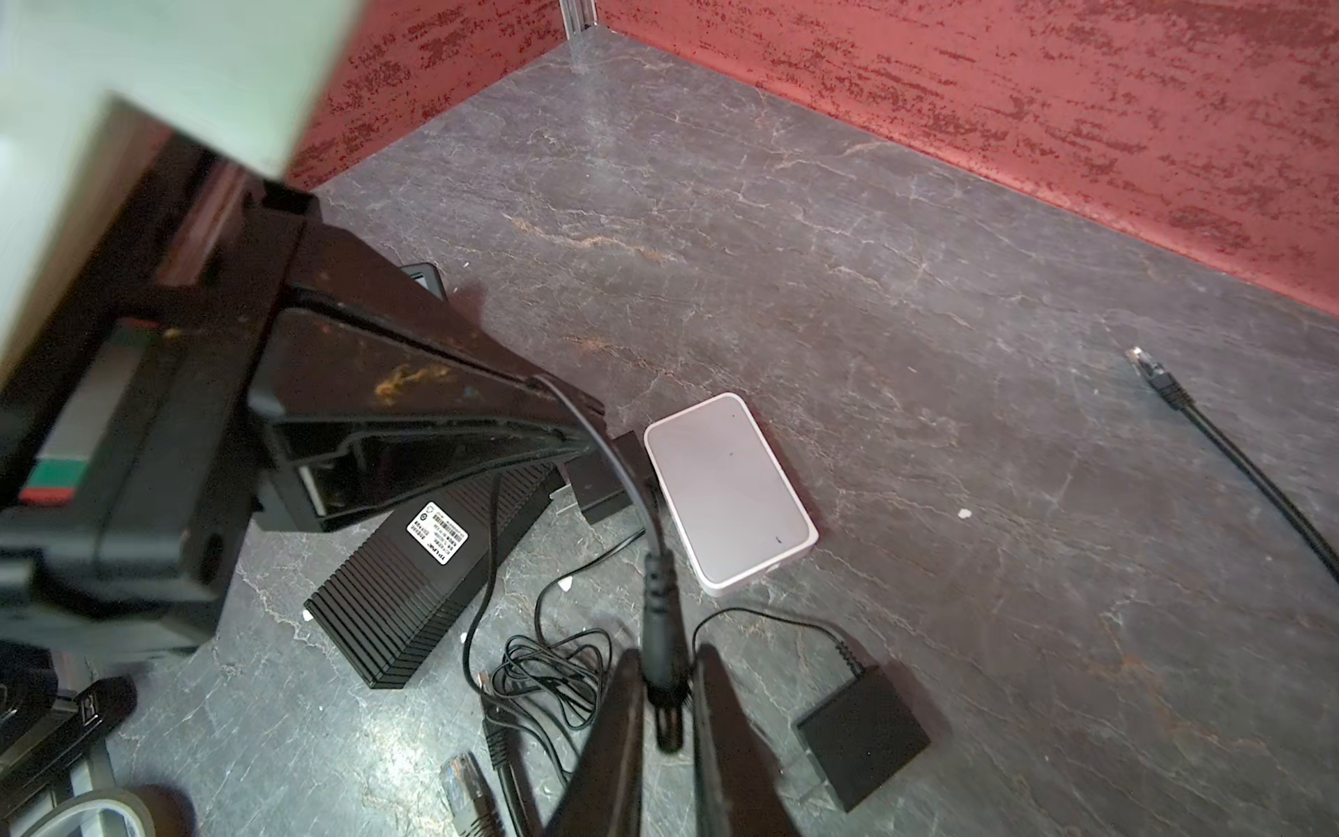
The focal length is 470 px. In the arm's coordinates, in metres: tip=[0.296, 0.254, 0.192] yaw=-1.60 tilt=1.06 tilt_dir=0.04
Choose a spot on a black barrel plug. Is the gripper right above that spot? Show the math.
Black barrel plug: at (661, 623)
Going straight down, the gripper lands at: (656, 675)
Offset right in the image ≈ 0.002 m
Offset up in the image ≈ 0.008 m
Image right, in the arm's axes = (cos(yaw), sin(yaw)) = (cos(-1.60), sin(-1.60)) = (-0.029, -1.000)
Image up, in the arm's axes = (-sin(yaw), cos(yaw)) = (1.000, -0.029)
Move = offset right * image right + offset up * image up = 0.002 * (-0.029, -1.000) + 0.008 * (1.000, -0.029) = (0.008, -0.002) m
Target = tip + move = (0.296, 0.254) + (0.008, -0.002) = (0.304, 0.252) m
Distance to move = sqrt(0.008^2 + (-0.002)^2) = 0.008 m
Lined up (within 0.02 m)? 0.008 < 0.02, so yes
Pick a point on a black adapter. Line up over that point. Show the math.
Black adapter: at (862, 740)
Going straight down, the gripper lands at: (656, 675)
Offset right in the image ≈ 0.074 m
Offset up in the image ≈ -0.011 m
Image right, in the arm's axes = (cos(yaw), sin(yaw)) = (cos(-1.60), sin(-1.60)) = (-0.029, -1.000)
Image up, in the arm's axes = (-sin(yaw), cos(yaw)) = (1.000, -0.029)
Move = offset right * image right + offset up * image up = 0.074 * (-0.029, -1.000) + (-0.011) * (1.000, -0.029) = (-0.013, -0.074) m
Target = tip + move = (0.296, 0.254) + (-0.013, -0.074) = (0.283, 0.180) m
Distance to move = sqrt((-0.013)^2 + (-0.074)^2) = 0.075 m
Already lined up (within 0.02 m)? 0.075 >= 0.02, so no
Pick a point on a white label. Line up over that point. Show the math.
White label: at (439, 532)
Going straight down, the gripper lands at: (656, 675)
Offset right in the image ≈ -0.147 m
Offset up in the image ≈ 0.088 m
Image right, in the arm's axes = (cos(yaw), sin(yaw)) = (cos(-1.60), sin(-1.60)) = (-0.029, -1.000)
Image up, in the arm's axes = (-sin(yaw), cos(yaw)) = (1.000, -0.029)
Move = offset right * image right + offset up * image up = -0.147 * (-0.029, -1.000) + 0.088 * (1.000, -0.029) = (0.092, 0.144) m
Target = tip + move = (0.296, 0.254) + (0.092, 0.144) = (0.388, 0.398) m
Distance to move = sqrt(0.092^2 + 0.144^2) = 0.171 m
Already lined up (within 0.02 m)? 0.171 >= 0.02, so no
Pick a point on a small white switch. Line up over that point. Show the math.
Small white switch: at (724, 492)
Going straight down, the gripper lands at: (656, 675)
Offset right in the image ≈ 0.022 m
Offset up in the image ≈ 0.104 m
Image right, in the arm's axes = (cos(yaw), sin(yaw)) = (cos(-1.60), sin(-1.60)) = (-0.029, -1.000)
Image up, in the arm's axes = (-sin(yaw), cos(yaw)) = (1.000, -0.029)
Move = offset right * image right + offset up * image up = 0.022 * (-0.029, -1.000) + 0.104 * (1.000, -0.029) = (0.103, -0.025) m
Target = tip + move = (0.296, 0.254) + (0.103, -0.025) = (0.399, 0.229) m
Distance to move = sqrt(0.103^2 + (-0.025)^2) = 0.106 m
Already lined up (within 0.02 m)? 0.106 >= 0.02, so no
